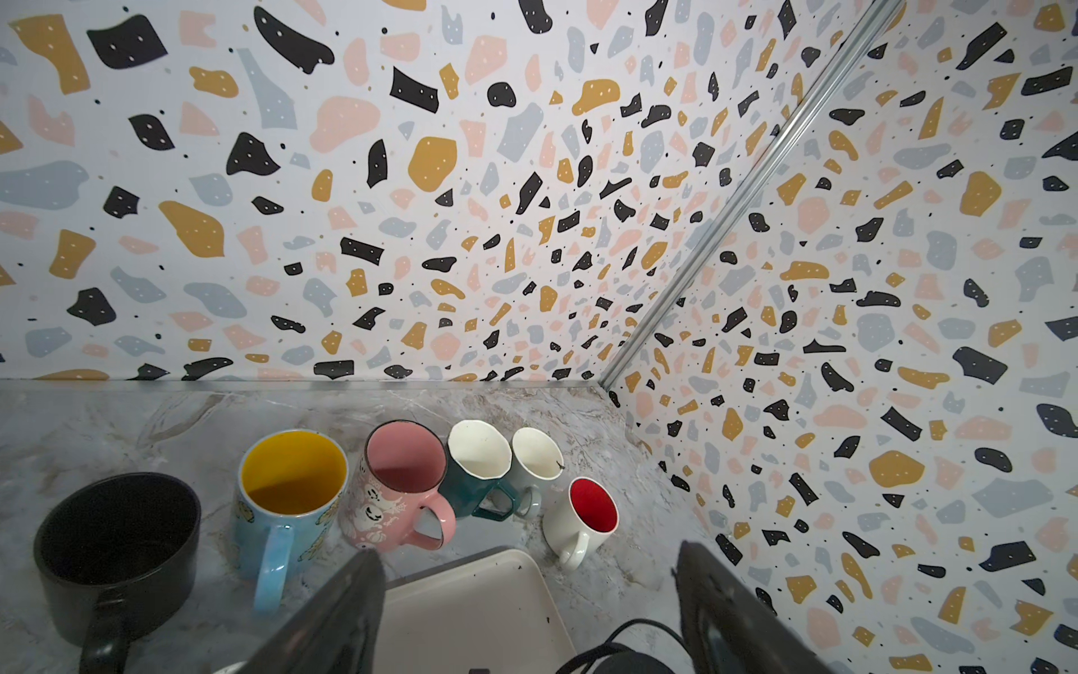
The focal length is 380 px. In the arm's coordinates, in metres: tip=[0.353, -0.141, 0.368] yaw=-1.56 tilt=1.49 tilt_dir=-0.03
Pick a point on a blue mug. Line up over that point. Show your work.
Blue mug: pixel (293, 469)
Going straight down, the gripper lands: below the picture
Offset right in the picture ~ -0.116 m
Offset up in the picture ~ 0.212 m
Picture right, in the arm's axes = (cos(yaw), sin(yaw)) = (cos(-1.56), sin(-1.56)) = (0.011, -1.000)
Picture up, in the arm's axes = (-sin(yaw), cos(yaw)) = (1.000, 0.011)
Move = offset right * picture right + offset up * picture up = -0.116 * (0.011, -1.000) + 0.212 * (1.000, 0.011) = (0.211, 0.118) m
Goal = tip + move = (0.353, -0.141) + (0.211, 0.118) = (0.564, -0.023) m
Length of the move = sqrt(0.211**2 + 0.118**2) = 0.242 m
Lined up before the move (within 0.02 m)? 0.242 >= 0.02, so no
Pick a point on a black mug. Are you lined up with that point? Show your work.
Black mug: pixel (118, 537)
Going straight down, the gripper lands: below the picture
Offset right in the picture ~ -0.213 m
Offset up in the picture ~ 0.141 m
Picture right, in the arm's axes = (cos(yaw), sin(yaw)) = (cos(-1.56), sin(-1.56)) = (0.011, -1.000)
Picture up, in the arm's axes = (-sin(yaw), cos(yaw)) = (1.000, 0.011)
Move = offset right * picture right + offset up * picture up = -0.213 * (0.011, -1.000) + 0.141 * (1.000, 0.011) = (0.139, 0.215) m
Goal = tip + move = (0.353, -0.141) + (0.139, 0.215) = (0.492, 0.074) m
Length of the move = sqrt(0.139**2 + 0.215**2) = 0.256 m
Lined up (within 0.02 m)? 0.256 >= 0.02, so no
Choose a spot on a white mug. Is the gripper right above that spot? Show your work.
White mug: pixel (578, 525)
Going straight down, the gripper lands: below the picture
Offset right in the picture ~ 0.223 m
Offset up in the picture ~ 0.262 m
Picture right, in the arm's axes = (cos(yaw), sin(yaw)) = (cos(-1.56), sin(-1.56)) = (0.011, -1.000)
Picture up, in the arm's axes = (-sin(yaw), cos(yaw)) = (1.000, 0.011)
Move = offset right * picture right + offset up * picture up = 0.223 * (0.011, -1.000) + 0.262 * (1.000, 0.011) = (0.264, -0.220) m
Goal = tip + move = (0.353, -0.141) + (0.264, -0.220) = (0.617, -0.361) m
Length of the move = sqrt(0.264**2 + (-0.220)**2) = 0.344 m
Lined up (within 0.02 m)? 0.344 >= 0.02, so no
